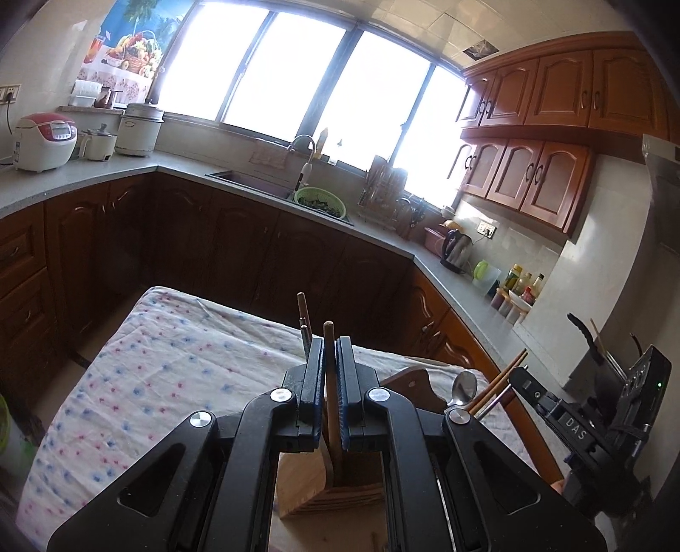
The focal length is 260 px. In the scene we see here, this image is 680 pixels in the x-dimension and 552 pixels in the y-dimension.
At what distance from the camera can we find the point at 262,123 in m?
1.635

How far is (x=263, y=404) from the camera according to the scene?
74 mm

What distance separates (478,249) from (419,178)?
71.7 cm

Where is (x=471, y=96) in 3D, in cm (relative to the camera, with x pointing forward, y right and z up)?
(130.5, 101.7, 128.3)

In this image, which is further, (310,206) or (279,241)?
(310,206)

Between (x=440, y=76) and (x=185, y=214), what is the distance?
82.43 inches

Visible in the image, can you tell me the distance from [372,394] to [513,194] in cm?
137.5

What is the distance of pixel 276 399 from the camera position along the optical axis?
0.077 m

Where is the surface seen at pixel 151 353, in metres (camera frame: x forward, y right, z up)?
(0.288, -0.238, -0.102)

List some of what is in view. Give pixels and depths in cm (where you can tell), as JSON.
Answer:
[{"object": "sink", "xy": [255, 183]}, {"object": "cloth-covered table", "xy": [170, 374], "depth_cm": 27.8}, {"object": "wooden holder", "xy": [336, 488], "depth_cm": 13.8}, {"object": "wooden stick-like utensil", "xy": [330, 395]}, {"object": "spoon", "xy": [462, 389], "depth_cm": 21.7}]

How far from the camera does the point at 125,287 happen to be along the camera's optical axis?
1.151 metres

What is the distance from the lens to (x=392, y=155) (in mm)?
1759

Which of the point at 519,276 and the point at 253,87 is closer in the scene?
the point at 519,276

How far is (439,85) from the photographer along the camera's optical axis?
4.982 feet

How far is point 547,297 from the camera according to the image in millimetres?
753

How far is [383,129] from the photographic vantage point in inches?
66.43

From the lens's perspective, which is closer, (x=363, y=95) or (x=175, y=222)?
(x=175, y=222)

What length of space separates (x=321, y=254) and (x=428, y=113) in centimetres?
146.0
